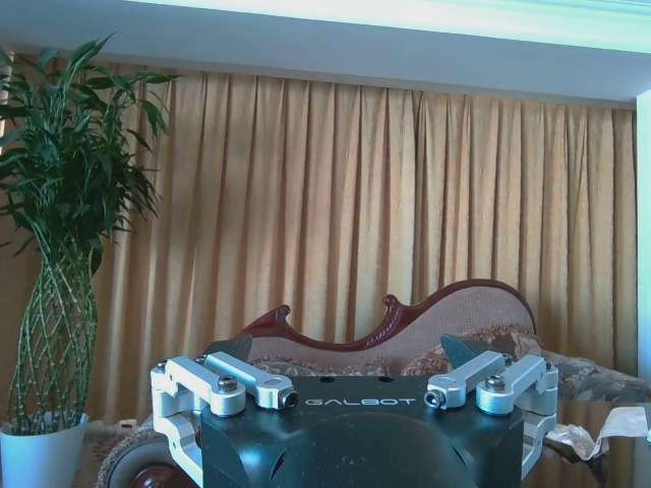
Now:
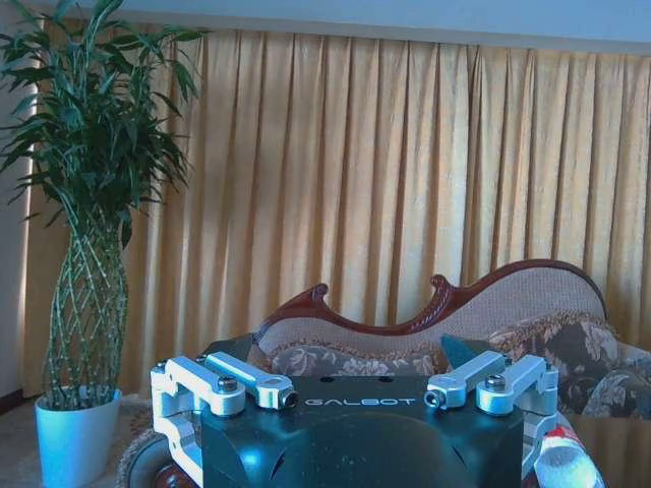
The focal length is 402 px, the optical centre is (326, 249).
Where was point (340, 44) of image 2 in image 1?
[299, 86]
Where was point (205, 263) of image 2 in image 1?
[172, 288]
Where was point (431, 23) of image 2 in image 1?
[379, 72]
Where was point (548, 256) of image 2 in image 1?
[489, 276]
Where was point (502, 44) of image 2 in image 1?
[444, 91]
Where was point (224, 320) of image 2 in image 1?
[190, 342]
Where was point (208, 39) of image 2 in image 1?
[176, 81]
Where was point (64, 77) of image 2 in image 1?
[41, 116]
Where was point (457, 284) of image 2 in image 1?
[408, 302]
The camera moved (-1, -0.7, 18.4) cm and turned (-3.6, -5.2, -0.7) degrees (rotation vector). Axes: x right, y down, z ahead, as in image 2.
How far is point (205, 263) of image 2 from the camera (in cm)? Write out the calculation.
In image 1: (172, 288)
Lens distortion: small
Corrected for the turn = (172, 288) rotated by (3.6, 5.2, 0.7) degrees = (213, 260)
Parallax in x = 213 − 205 = 8 px, too small to triangulate
Depth ≈ 243.6 cm
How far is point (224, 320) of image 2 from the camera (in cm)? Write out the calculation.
In image 1: (190, 342)
Lens distortion: small
Corrected for the turn = (190, 342) rotated by (3.6, 5.2, 0.7) degrees = (230, 312)
Parallax in y = 312 − 320 = -8 px, too small to triangulate
Depth ≈ 245.9 cm
